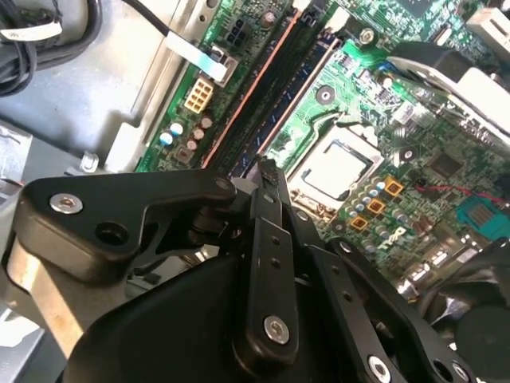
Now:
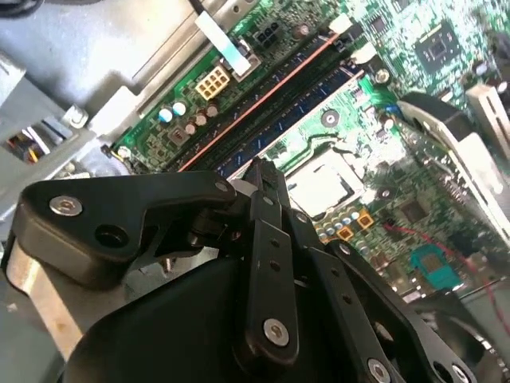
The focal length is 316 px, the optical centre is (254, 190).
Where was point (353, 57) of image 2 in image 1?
[327, 27]
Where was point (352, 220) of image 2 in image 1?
[380, 191]
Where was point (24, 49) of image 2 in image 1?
[35, 115]
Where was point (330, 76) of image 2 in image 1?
[310, 54]
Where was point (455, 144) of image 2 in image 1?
[454, 86]
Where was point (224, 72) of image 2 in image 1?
[206, 82]
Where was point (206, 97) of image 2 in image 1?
[197, 111]
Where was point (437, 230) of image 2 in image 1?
[479, 179]
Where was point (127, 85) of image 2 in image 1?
[127, 120]
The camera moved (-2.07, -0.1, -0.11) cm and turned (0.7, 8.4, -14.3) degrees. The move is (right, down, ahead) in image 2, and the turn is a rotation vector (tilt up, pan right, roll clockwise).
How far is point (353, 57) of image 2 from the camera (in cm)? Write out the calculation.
In image 1: (327, 27)
Lens distortion: small
Without the rotation = (327, 27) rotated by (-0.7, -8.4, 14.3) degrees = (315, 53)
Parallax in x = 315 - 353 = -38 px
Pixels from centre = 315 - 254 = 61 px
Depth = (focal length * move right - pixels from centre * move ahead) / parallax = (316 * (-2.07) - 61 * (-0.11)) / (-38) = (-654.12 - (-6.71)) / (-38) = -647.41 / (-38) = 17.0 cm
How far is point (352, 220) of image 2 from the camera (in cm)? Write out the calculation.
In image 1: (380, 191)
Lens distortion: small
Without the rotation = (380, 191) rotated by (-0.7, -8.4, 14.3) degrees = (325, 219)
Parallax in x = 325 - 352 = -27 px
Pixels from centre = 325 - 254 = 71 px
Depth = (focal length * move right - pixels from centre * move ahead) / parallax = (316 * (-2.07) - 71 * (-0.11)) / (-27) = (-654.12 - (-7.81)) / (-27) = -646.31 / (-27) = 23.9 cm
